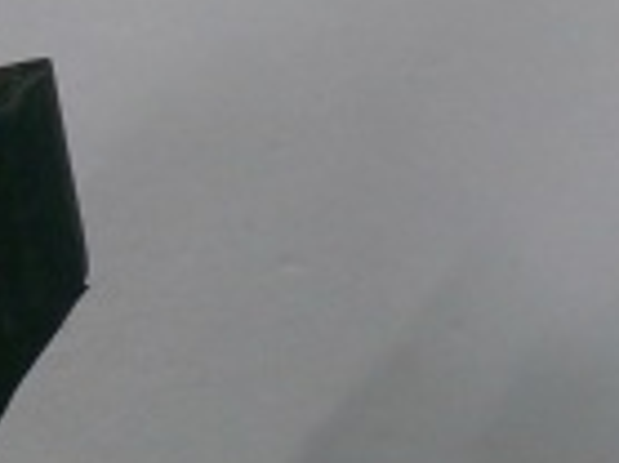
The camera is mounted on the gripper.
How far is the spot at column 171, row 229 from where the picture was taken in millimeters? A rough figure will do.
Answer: 163mm
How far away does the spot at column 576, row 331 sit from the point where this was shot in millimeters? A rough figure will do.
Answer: 140mm
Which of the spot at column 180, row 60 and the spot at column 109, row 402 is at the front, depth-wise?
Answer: the spot at column 109, row 402
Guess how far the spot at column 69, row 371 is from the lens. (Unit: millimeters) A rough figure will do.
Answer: 156mm
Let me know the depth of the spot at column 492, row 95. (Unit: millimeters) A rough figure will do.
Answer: 162mm
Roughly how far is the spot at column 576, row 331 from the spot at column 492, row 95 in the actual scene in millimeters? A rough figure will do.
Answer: 44mm
